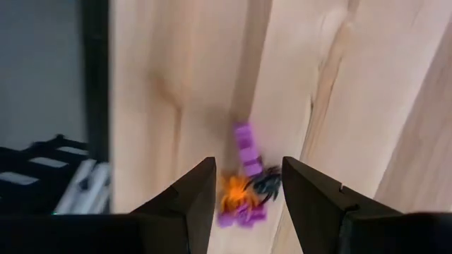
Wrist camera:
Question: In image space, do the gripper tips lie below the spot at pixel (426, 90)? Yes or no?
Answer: Yes

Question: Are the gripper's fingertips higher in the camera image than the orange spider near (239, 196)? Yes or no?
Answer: Yes

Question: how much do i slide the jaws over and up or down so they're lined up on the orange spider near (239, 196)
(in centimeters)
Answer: Left 0.5 cm and down 3.8 cm

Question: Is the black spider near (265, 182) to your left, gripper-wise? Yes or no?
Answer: No

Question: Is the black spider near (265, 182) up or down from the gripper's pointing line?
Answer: Down

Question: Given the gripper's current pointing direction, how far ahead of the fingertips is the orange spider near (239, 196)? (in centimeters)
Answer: 2.6 cm

